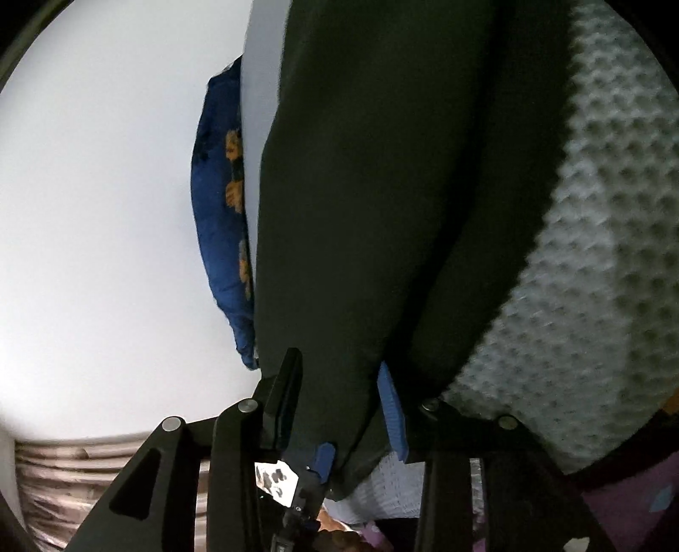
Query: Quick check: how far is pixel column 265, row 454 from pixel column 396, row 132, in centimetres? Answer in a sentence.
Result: The vector from pixel column 265, row 454 to pixel column 396, row 132 has a length of 10.6cm.
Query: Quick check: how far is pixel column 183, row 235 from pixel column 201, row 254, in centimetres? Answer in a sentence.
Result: The vector from pixel column 183, row 235 to pixel column 201, row 254 has a length of 8.8cm.
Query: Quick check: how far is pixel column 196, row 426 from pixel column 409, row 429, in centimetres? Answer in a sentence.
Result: The vector from pixel column 196, row 426 to pixel column 409, row 429 has a length of 6.5cm.
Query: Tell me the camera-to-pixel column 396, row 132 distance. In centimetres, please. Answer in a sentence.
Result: The depth of pixel column 396, row 132 is 7.2cm.
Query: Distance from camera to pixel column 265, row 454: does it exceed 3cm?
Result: yes
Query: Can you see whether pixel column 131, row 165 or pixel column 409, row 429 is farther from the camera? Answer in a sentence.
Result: From the camera's viewpoint, the farther of pixel column 131, row 165 and pixel column 409, row 429 is pixel column 131, row 165.
